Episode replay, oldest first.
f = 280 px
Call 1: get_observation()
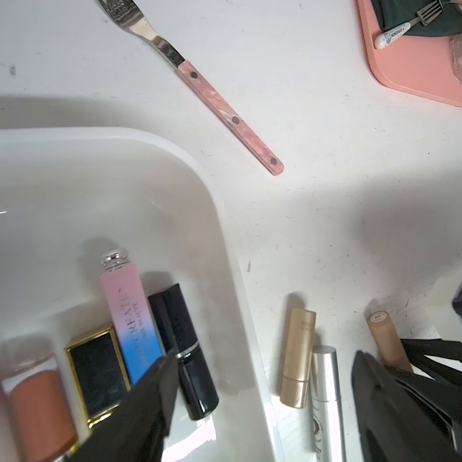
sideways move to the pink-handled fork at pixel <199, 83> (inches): left by 2.1
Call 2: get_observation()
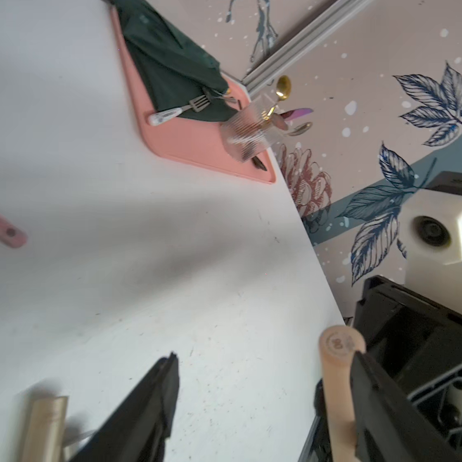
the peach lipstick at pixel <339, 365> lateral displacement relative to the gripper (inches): right by 1.2
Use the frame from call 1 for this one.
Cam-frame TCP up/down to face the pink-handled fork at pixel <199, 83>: up
